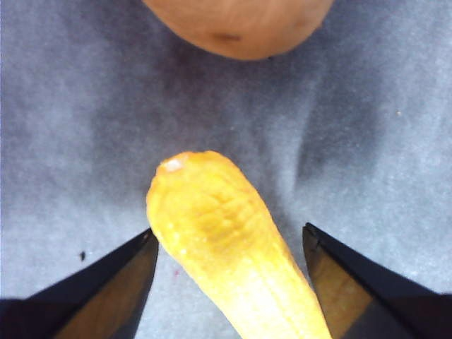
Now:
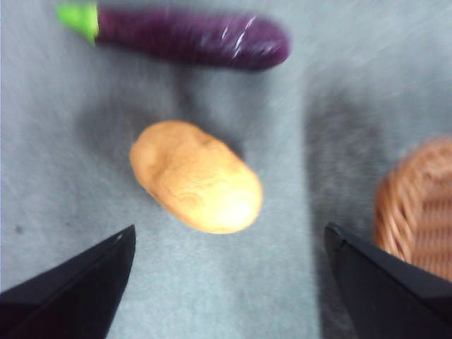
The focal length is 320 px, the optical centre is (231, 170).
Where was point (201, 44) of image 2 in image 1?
out of view
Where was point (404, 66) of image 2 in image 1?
out of view
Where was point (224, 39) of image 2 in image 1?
out of view
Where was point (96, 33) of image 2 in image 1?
out of view
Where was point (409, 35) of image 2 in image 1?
out of view
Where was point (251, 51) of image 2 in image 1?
out of view
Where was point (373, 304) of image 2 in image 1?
on the gripper
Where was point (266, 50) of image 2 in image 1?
out of view
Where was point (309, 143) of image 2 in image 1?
out of view
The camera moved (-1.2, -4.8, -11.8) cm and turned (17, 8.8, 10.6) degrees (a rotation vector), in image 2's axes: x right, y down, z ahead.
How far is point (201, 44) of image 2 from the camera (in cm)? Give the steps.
Match in image 1: out of view, so can't triangulate
Depth ≈ 24.3 cm
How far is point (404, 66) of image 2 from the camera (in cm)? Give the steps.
Match in image 1: out of view, so can't triangulate
Depth ≈ 35.8 cm
